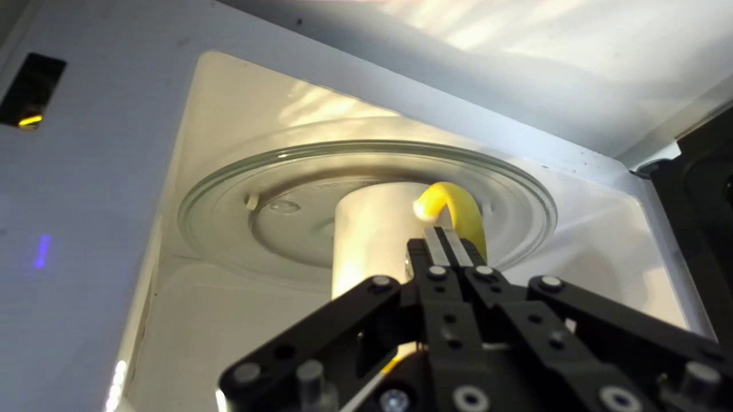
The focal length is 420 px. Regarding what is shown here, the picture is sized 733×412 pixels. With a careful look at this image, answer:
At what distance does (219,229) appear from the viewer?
0.952 feet

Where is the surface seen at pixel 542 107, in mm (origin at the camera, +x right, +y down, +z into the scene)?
(107, -62, 256)

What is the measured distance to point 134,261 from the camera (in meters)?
0.117

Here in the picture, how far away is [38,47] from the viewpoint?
0.419 ft

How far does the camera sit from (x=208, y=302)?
1.273 feet

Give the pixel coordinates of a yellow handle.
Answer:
(466, 217)

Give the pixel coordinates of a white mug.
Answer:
[372,229]

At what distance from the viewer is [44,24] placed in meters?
0.131

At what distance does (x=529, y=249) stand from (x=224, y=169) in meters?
0.229

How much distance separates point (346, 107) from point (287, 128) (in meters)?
0.034

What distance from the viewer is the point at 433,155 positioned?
215 millimetres

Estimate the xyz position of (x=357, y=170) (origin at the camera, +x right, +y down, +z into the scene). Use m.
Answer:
(-0.006, -0.021, 0.235)

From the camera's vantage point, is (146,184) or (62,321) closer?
(62,321)

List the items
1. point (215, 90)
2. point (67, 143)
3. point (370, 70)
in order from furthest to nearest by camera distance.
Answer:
1. point (370, 70)
2. point (215, 90)
3. point (67, 143)

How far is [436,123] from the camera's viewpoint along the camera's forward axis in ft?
0.676

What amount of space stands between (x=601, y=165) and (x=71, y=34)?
28.2 cm

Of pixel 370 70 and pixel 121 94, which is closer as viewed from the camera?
pixel 121 94

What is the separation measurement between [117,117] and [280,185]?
12.1 centimetres

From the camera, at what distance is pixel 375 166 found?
230 mm
